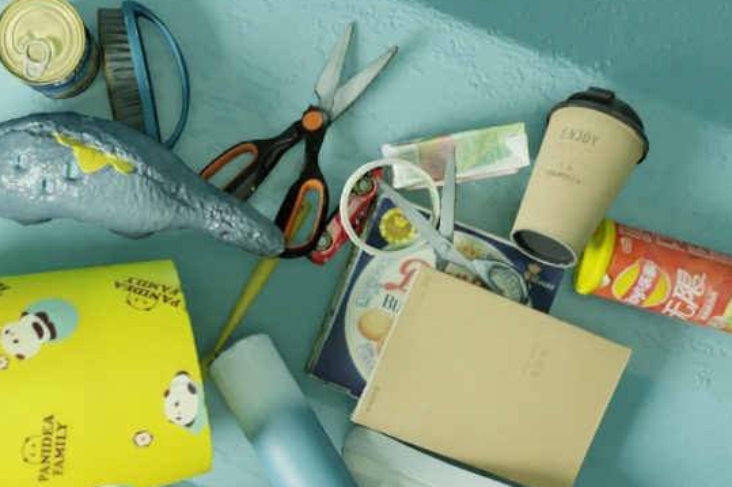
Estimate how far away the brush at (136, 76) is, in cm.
109.8
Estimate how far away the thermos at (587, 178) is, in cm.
108.4
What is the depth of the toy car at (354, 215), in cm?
111.2
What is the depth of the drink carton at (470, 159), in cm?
111.2
